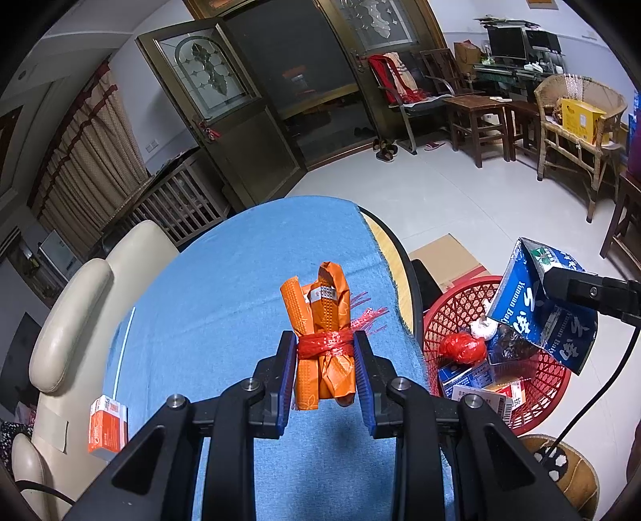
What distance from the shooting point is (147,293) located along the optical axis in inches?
28.03

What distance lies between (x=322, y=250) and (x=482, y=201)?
51.90 inches

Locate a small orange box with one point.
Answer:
(108, 426)

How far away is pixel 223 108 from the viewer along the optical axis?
1.596 m

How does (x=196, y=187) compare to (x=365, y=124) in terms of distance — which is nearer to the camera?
(x=196, y=187)

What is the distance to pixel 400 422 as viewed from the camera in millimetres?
65

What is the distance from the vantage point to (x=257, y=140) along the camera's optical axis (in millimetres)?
1949

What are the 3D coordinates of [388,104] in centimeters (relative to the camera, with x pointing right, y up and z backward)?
(66.5, 165.4, -189.7)

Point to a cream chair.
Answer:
(80,304)

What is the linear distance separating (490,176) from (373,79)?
1518 millimetres

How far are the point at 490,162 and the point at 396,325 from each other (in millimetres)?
1928

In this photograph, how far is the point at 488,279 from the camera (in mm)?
322

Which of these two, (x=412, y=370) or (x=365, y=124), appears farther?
(x=365, y=124)

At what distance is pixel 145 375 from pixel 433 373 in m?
0.579

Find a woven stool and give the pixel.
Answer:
[561, 468]

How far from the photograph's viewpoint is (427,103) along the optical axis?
1.506 metres

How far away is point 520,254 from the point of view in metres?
0.135

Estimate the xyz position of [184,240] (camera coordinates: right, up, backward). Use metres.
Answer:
(-1.382, 0.359, -2.232)

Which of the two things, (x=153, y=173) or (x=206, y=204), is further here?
(x=153, y=173)

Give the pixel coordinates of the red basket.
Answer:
(537, 384)

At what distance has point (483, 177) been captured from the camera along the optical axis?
4.441 ft

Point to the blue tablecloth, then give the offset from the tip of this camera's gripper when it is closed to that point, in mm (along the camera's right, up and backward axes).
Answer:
(240, 288), offset (-159, 8, -348)
